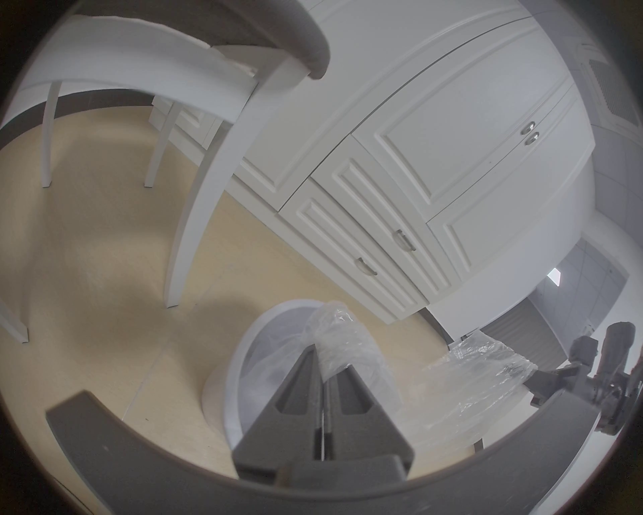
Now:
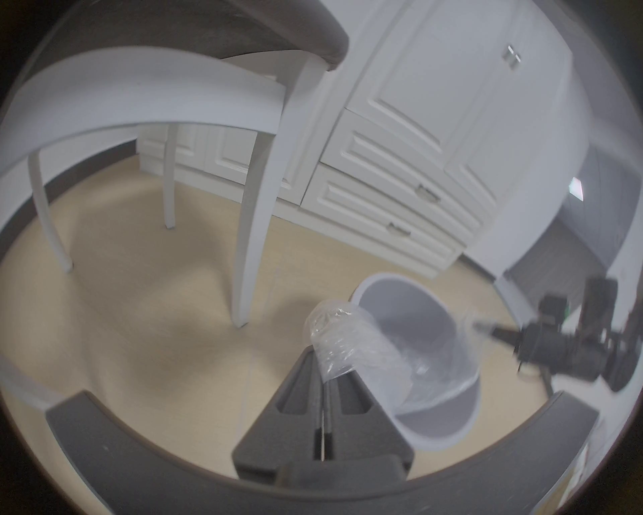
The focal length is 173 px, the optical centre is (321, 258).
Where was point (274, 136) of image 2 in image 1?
[232, 125]
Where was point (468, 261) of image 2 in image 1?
[428, 317]
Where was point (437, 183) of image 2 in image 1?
[416, 233]
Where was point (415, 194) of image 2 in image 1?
[391, 238]
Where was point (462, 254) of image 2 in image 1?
[423, 309]
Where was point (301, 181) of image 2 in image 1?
[286, 189]
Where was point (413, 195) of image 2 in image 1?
[390, 238]
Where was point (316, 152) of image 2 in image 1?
[309, 166]
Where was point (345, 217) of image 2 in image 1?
[317, 238]
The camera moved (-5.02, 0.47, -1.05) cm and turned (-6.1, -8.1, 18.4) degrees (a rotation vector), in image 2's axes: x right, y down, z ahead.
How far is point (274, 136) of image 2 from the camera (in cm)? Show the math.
Same point in image 1: (232, 125)
Lens distortion: too large to triangulate
Depth by eye ≈ 11.7 cm
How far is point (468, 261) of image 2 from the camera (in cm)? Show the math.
Same point in image 1: (428, 317)
Lens distortion: too large to triangulate
Depth by eye ≈ 143.6 cm
